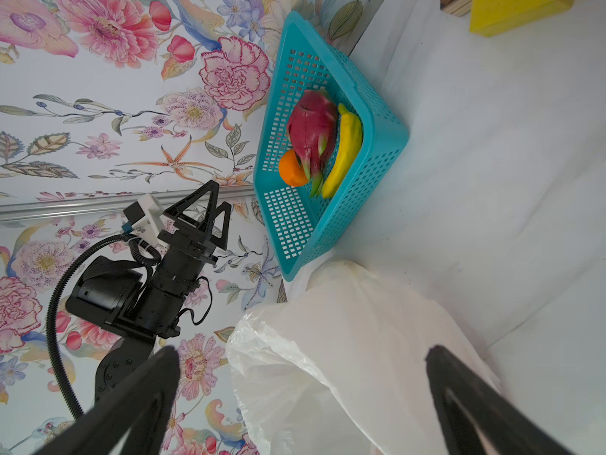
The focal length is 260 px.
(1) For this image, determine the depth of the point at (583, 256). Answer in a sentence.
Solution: Measured from the camera, the point at (583, 256) is 20.6cm away.
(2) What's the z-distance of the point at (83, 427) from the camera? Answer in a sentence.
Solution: Looking through the camera, the point at (83, 427) is about 6.2cm away.
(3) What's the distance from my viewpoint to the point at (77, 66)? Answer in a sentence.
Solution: The camera depth at the point at (77, 66) is 36.6cm.
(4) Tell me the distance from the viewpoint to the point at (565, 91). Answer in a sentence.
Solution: The camera is separated from the point at (565, 91) by 19.8cm.
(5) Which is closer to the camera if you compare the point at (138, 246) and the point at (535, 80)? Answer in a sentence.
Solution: Of the point at (138, 246) and the point at (535, 80), the camera is closer to the point at (535, 80).
